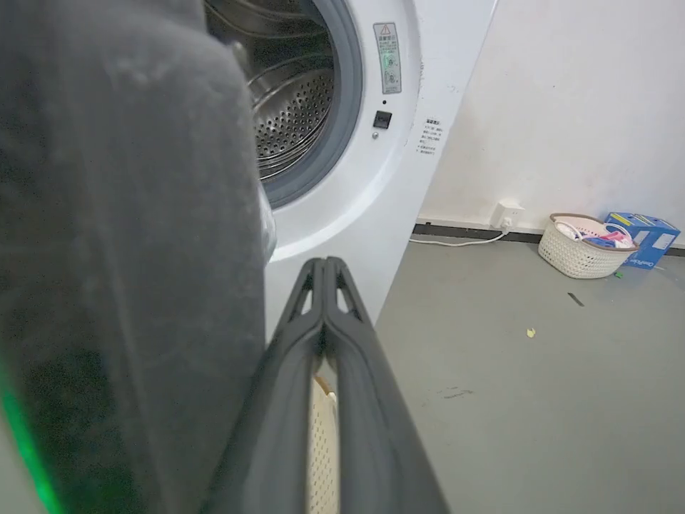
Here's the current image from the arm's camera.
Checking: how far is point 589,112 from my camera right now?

I'd estimate 111.5 cm.

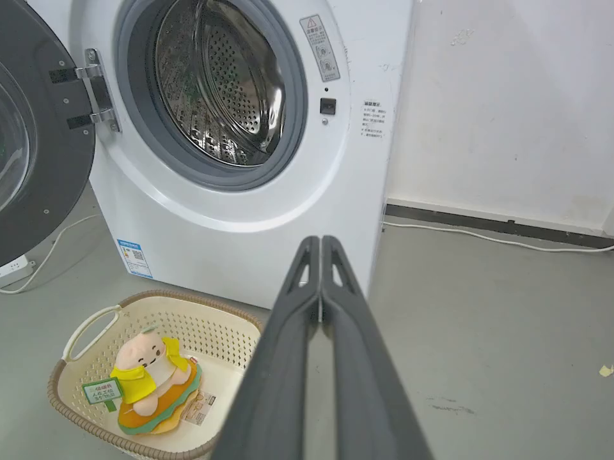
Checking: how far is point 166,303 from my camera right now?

I'd estimate 60.4 cm.

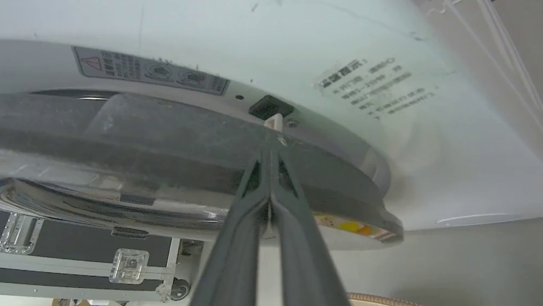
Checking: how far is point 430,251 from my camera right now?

I'd estimate 50.7 cm.

